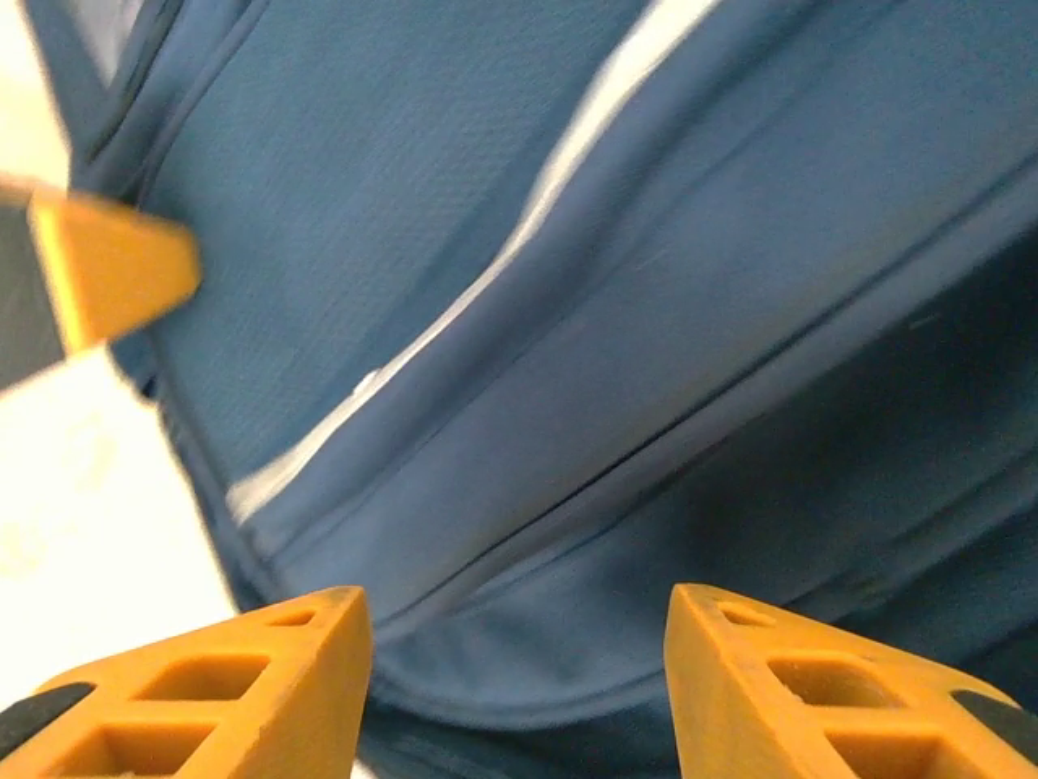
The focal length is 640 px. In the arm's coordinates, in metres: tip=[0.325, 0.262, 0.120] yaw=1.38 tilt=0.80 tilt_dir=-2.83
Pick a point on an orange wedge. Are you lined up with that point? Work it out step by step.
Orange wedge: at (104, 262)
Going straight down, the gripper lands at: (607, 590)
Error right in the picture ≈ -0.111 m
Error up in the picture ≈ 0.075 m
Picture right, in the arm's axes = (cos(yaw), sin(yaw)) = (cos(1.38), sin(1.38)) = (0.190, 0.982)
Picture up, in the arm's axes = (-sin(yaw), cos(yaw)) = (-0.982, 0.190)
Move = error right × picture right + error up × picture up = -0.111 × (0.190, 0.982) + 0.075 × (-0.982, 0.190) = (-0.095, -0.095) m
Target = tip + move = (0.325, 0.262) + (-0.095, -0.095) = (0.230, 0.167) m
Length of the move = √((-0.095)² + (-0.095)²) = 0.134 m
Lined up (within 0.02 m)? 0.134 ≥ 0.02, so no
